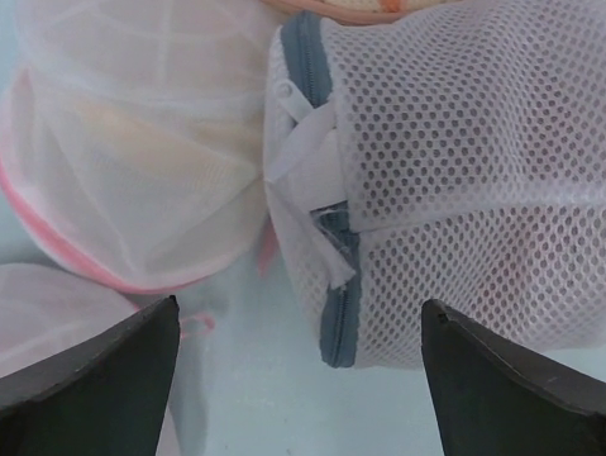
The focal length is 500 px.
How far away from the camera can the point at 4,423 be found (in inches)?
2.47

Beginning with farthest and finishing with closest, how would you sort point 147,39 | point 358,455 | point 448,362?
point 358,455 → point 147,39 → point 448,362

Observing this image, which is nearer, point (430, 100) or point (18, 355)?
point (430, 100)

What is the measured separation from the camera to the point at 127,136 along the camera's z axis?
0.261 m

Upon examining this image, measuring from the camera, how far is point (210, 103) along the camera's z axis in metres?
0.240

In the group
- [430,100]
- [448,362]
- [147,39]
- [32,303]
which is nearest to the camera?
[448,362]

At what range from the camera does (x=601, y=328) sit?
191 mm

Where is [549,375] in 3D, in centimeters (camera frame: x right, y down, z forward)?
(4.4, 2.6, 8.7)

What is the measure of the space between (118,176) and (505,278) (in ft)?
0.666

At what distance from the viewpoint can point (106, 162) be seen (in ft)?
0.886

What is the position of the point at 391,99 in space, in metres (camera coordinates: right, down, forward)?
(0.030, -0.044, 0.172)

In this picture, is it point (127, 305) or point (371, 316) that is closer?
point (371, 316)

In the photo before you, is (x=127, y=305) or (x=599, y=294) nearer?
(x=599, y=294)

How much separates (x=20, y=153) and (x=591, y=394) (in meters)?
0.289

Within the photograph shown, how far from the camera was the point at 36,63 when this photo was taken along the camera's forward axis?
237 millimetres

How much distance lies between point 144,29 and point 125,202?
9.1 centimetres

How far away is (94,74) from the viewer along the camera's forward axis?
0.228m

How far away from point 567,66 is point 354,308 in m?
0.115

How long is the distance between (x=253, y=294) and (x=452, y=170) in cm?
17.3

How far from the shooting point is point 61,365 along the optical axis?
0.305ft

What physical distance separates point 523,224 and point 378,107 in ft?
0.220

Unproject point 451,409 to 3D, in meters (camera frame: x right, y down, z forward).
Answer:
(0.036, 0.044, 0.118)

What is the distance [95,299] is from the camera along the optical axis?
27.2cm
